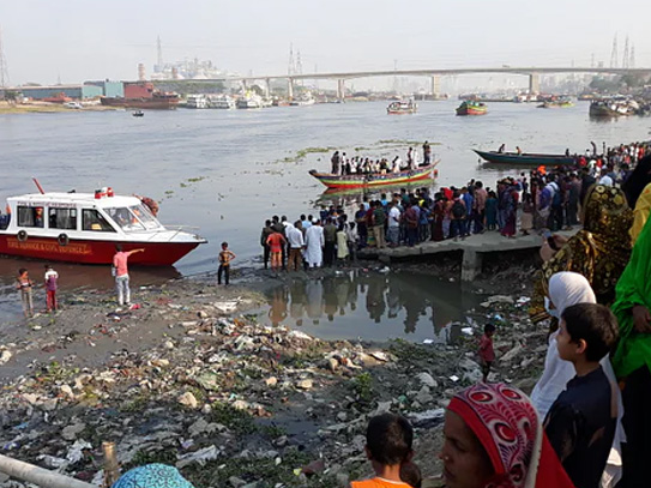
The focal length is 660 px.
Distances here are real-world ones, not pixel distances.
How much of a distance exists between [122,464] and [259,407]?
1.89m

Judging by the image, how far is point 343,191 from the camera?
97.0 ft

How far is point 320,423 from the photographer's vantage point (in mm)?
7723

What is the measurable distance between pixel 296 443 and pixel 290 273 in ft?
27.7

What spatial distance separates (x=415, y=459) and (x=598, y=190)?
2.84 m

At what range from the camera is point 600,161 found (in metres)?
23.1

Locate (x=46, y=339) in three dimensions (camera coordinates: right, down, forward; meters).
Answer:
(-4.96, 1.70, 11.60)

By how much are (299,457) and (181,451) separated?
1316mm

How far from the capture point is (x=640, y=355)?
3.33 metres

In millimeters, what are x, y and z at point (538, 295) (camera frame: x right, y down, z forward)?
(1357, 328, 4184)

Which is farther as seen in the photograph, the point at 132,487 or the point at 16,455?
the point at 16,455

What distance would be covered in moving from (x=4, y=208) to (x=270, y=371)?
25.0 m

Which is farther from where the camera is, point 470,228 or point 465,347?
point 470,228

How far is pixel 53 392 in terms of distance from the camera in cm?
901

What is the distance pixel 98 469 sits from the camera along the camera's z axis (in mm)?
6772

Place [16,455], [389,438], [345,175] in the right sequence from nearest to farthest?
[389,438] → [16,455] → [345,175]

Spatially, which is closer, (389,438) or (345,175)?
(389,438)

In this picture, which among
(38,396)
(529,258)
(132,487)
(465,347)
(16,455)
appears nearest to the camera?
(132,487)

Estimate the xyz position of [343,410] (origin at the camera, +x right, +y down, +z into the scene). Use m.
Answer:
(0.22, 2.04, 8.02)

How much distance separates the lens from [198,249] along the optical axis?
65.2 feet

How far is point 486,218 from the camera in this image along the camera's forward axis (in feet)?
51.3

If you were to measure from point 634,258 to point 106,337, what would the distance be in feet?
32.1

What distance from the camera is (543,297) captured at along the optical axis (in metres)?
4.13
